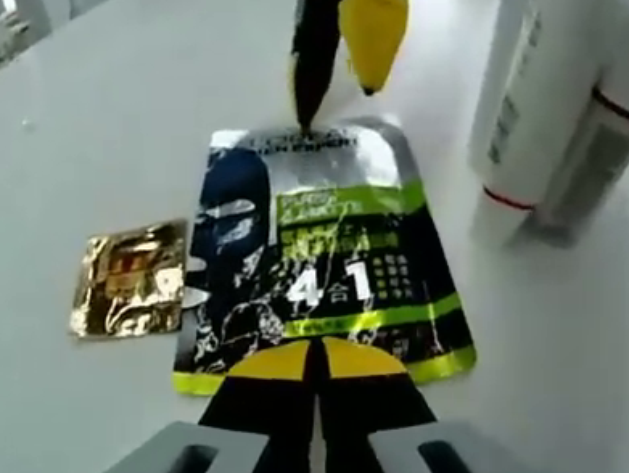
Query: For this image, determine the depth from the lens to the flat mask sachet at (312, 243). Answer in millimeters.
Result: Estimated at 157 mm.
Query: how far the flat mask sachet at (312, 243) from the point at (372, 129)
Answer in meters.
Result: Roughly 0.092 m.
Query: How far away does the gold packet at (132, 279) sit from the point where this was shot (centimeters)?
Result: 15.4 cm, roughly.
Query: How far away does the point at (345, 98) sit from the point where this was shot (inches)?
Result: Close to 8.9 in.
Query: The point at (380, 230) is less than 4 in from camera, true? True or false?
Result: False
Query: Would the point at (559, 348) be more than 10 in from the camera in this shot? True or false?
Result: False
